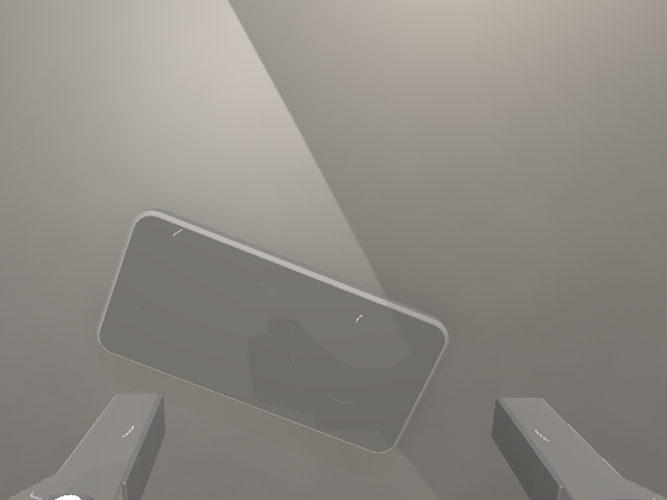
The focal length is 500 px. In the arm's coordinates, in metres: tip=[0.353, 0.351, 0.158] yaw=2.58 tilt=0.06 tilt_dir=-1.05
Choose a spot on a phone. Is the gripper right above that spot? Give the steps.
Phone: at (268, 332)
Going straight down, the gripper lands at: (320, 259)
Error right in the image ≈ -0.022 m
Error up in the image ≈ -0.032 m
Image right, in the arm's axes = (cos(yaw), sin(yaw)) = (cos(2.58), sin(2.58)) = (-0.846, 0.533)
Image up, in the arm's axes = (-sin(yaw), cos(yaw)) = (-0.533, -0.846)
Move = error right * image right + error up * image up = -0.022 * (-0.846, 0.533) + (-0.032) * (-0.533, -0.846) = (0.036, 0.015) m
New position = tip + move = (0.353, 0.351) + (0.036, 0.015) = (0.389, 0.366) m
Distance to move = sqrt(0.036^2 + 0.015^2) = 0.039 m
Lined up (within 0.02 m)? 0.039 >= 0.02, so no
